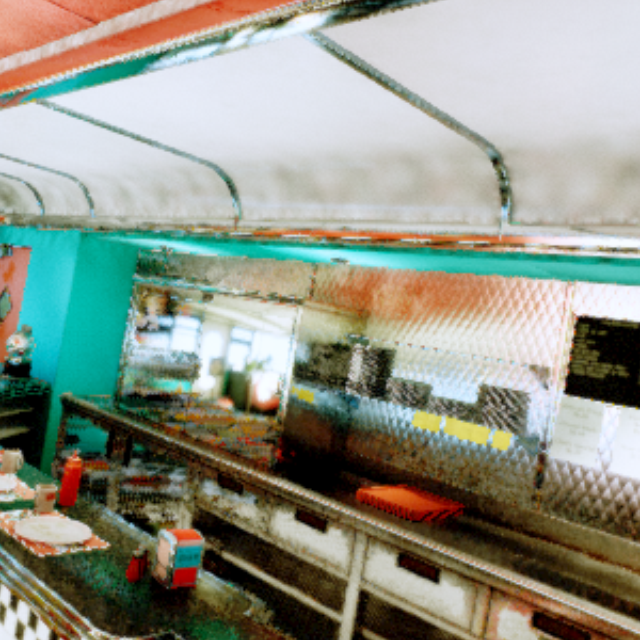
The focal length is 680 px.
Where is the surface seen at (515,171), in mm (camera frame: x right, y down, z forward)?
(916, -719, 3390)

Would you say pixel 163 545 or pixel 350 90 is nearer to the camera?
pixel 163 545

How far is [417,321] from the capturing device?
4.82m

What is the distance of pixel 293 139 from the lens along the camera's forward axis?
12.1 feet

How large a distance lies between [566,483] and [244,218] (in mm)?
2626

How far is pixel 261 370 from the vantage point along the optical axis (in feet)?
15.5

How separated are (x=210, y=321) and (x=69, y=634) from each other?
326 cm

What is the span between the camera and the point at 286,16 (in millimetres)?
2013

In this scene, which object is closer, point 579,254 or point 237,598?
point 237,598

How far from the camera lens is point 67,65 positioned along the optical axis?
284 centimetres

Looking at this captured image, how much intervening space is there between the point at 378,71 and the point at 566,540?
2.82 metres

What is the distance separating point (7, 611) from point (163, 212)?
3411mm

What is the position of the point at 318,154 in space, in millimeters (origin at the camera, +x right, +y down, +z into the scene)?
(-28, -956, 3925)

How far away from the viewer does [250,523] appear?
4408mm

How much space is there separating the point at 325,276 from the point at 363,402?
105 cm

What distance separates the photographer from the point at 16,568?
2259 mm

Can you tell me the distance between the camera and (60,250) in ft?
22.1

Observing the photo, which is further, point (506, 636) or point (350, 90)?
point (506, 636)

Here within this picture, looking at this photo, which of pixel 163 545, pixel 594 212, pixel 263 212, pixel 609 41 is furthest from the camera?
pixel 263 212

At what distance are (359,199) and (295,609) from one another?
2926mm

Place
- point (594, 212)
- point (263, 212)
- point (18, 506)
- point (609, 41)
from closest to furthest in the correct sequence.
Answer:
point (609, 41) < point (18, 506) < point (594, 212) < point (263, 212)

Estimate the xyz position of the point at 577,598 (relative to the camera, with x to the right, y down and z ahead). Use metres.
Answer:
(1.10, 1.21, 3.15)

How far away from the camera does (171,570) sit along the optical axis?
2.30 m
